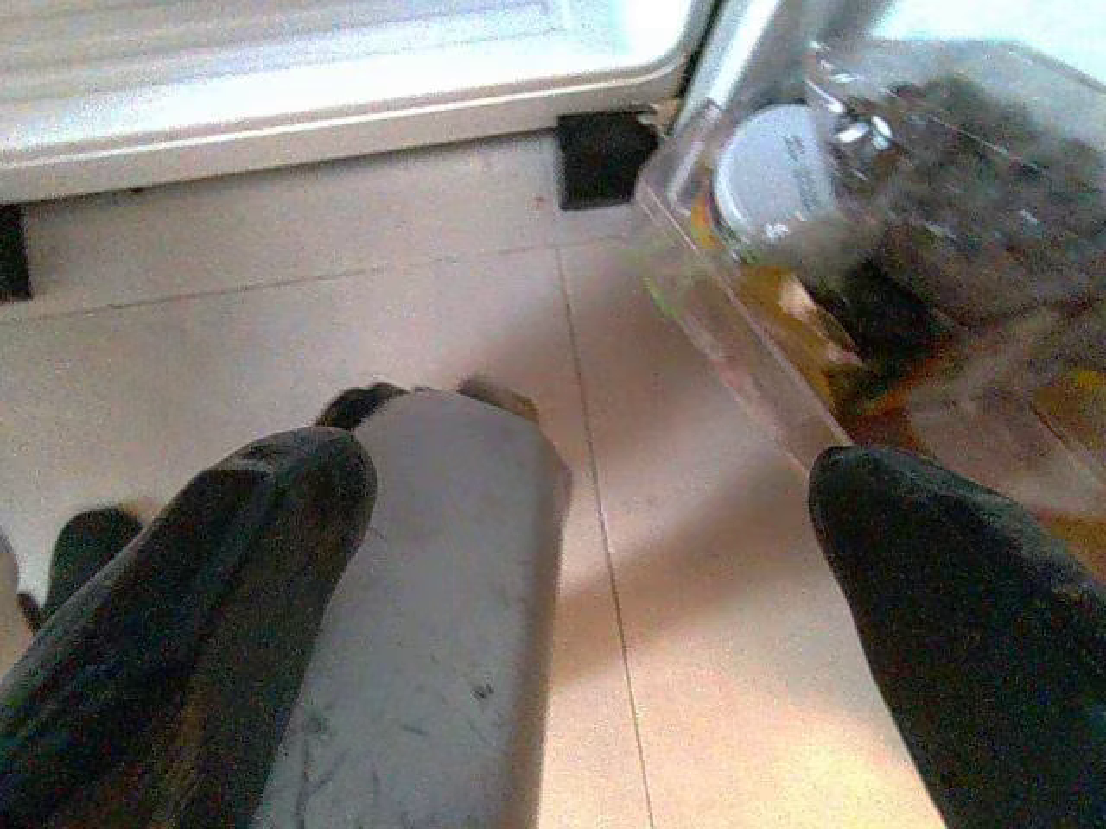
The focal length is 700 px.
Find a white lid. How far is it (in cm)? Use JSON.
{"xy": [773, 185], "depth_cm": 31.0}
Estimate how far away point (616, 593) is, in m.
0.576
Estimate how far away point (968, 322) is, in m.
0.287
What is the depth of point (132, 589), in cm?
6.2
